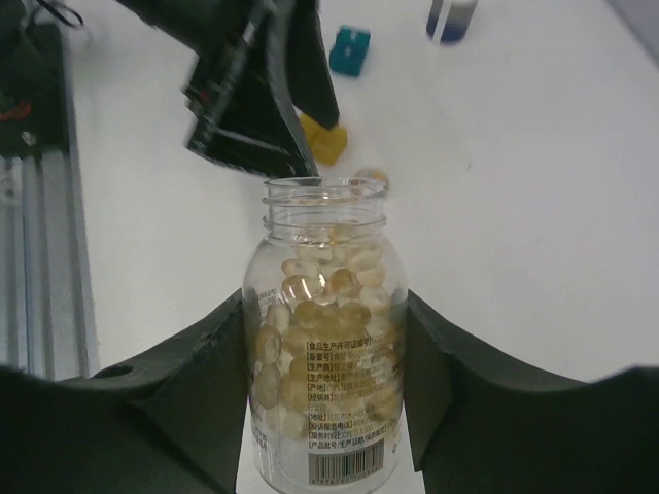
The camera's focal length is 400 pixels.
From the lens, the point at [43, 364] is about 36 centimeters away.
The distance between the camera and the point at [227, 44] comes out to 22 centimeters.
The point at [629, 286] is at a depth of 39 centimeters.
The photo places the point at [428, 258] at a depth of 40 centimeters.
Relative to the camera, the point at [152, 227] sits at a depth of 41 centimeters.
The point at [488, 33] sits 52 centimeters from the camera.
Straight-line distance, the point at [152, 227] to the point at [43, 364]: 16 centimeters.
Seen from the camera, the point at [74, 22] lies at a depth of 51 centimeters.
